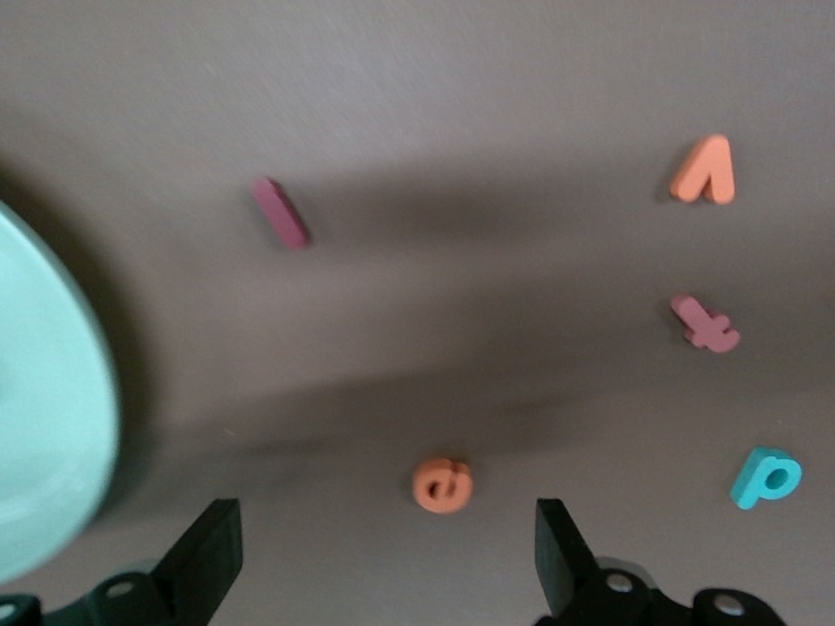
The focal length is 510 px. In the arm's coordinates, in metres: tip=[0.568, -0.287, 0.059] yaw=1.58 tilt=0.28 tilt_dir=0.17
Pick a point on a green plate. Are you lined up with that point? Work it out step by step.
Green plate: pixel (59, 403)
Going straight down, the gripper lands at: (391, 409)
Error right in the picture ≈ -0.134 m
Error up in the picture ≈ 0.015 m
Picture right, in the arm's axes = (cos(yaw), sin(yaw)) = (cos(1.58), sin(1.58)) = (-0.009, 1.000)
Picture up, in the arm's axes = (-sin(yaw), cos(yaw)) = (-1.000, -0.009)
Move = error right · picture right + error up · picture up = -0.134 · (-0.009, 1.000) + 0.015 · (-1.000, -0.009) = (-0.014, -0.134) m
Goal = tip + move = (0.568, -0.287) + (-0.014, -0.134) = (0.554, -0.421) m
Distance to move = √((-0.014)² + (-0.134)²) = 0.135 m
Lined up (within 0.02 m)? 0.135 ≥ 0.02, so no
